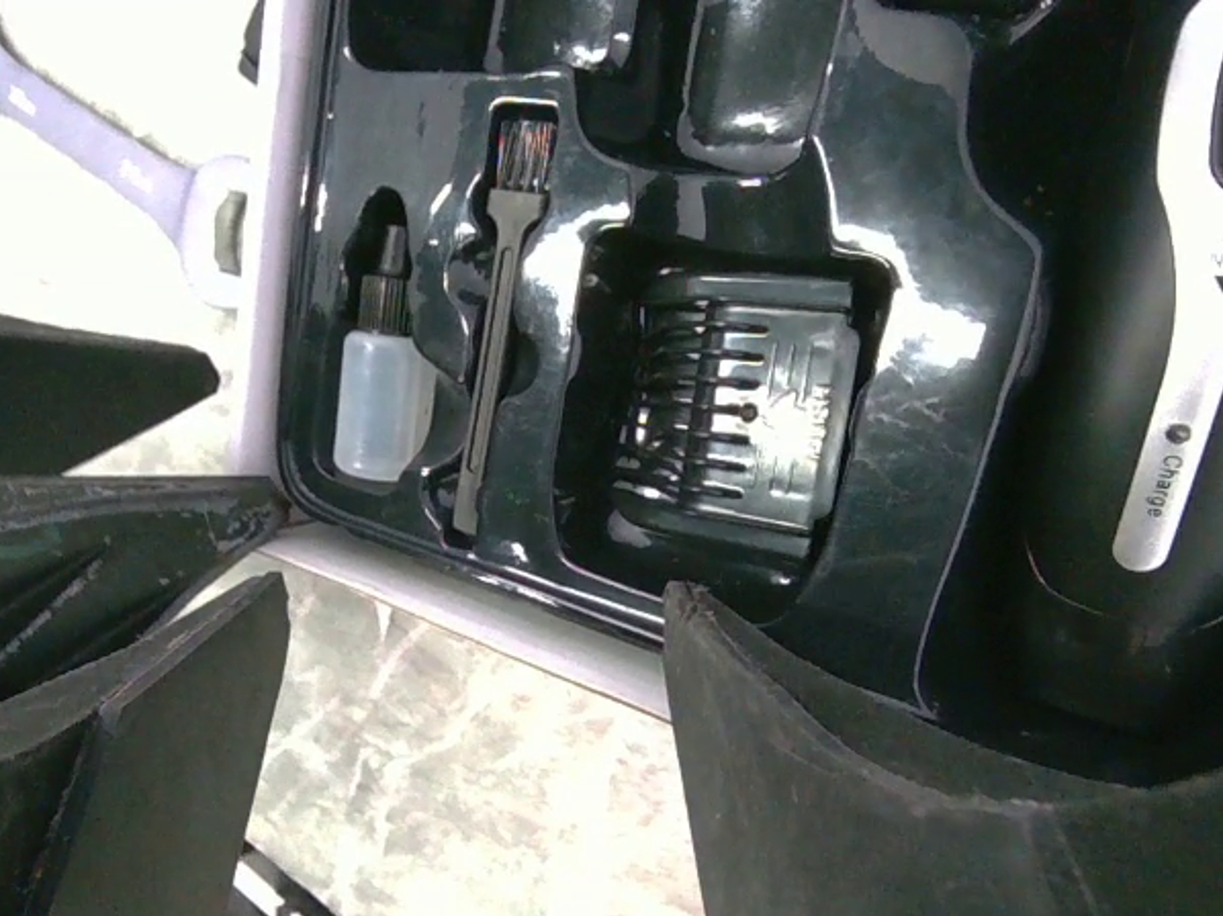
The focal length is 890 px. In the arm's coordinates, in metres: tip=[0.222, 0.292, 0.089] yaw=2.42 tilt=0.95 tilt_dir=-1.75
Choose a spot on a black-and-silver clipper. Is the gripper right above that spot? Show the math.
Black-and-silver clipper: at (1191, 434)
Going straight down, the gripper lands at: (556, 574)
Gap right in the picture ~ 0.095 m
Gap up in the picture ~ 0.028 m
Picture right, in the arm's axes = (cos(yaw), sin(yaw)) = (cos(2.42), sin(2.42)) = (-0.751, 0.661)
Picture up, in the arm's axes = (-sin(yaw), cos(yaw)) = (-0.661, -0.751)
Move = gap right * picture right + gap up * picture up = 0.095 * (-0.751, 0.661) + 0.028 * (-0.661, -0.751) = (-0.090, 0.042) m
New position = tip + move = (0.222, 0.292) + (-0.090, 0.042) = (0.132, 0.334) m
Distance to move = sqrt((-0.090)**2 + 0.042**2) = 0.099 m
Lined up (within 0.02 m)? 0.099 >= 0.02, so no
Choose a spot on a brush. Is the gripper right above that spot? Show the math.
Brush: at (528, 133)
Going straight down, the gripper lands at: (556, 574)
Gap right in the picture ~ -0.006 m
Gap up in the picture ~ 0.083 m
Picture right, in the arm's axes = (cos(yaw), sin(yaw)) = (cos(2.42), sin(2.42)) = (-0.751, 0.661)
Picture up, in the arm's axes = (-sin(yaw), cos(yaw)) = (-0.661, -0.751)
Move = gap right * picture right + gap up * picture up = -0.006 * (-0.751, 0.661) + 0.083 * (-0.661, -0.751) = (-0.050, -0.066) m
New position = tip + move = (0.222, 0.292) + (-0.050, -0.066) = (0.172, 0.226) m
Distance to move = sqrt((-0.050)**2 + (-0.066)**2) = 0.083 m
Lined up (within 0.02 m)? 0.083 >= 0.02, so no
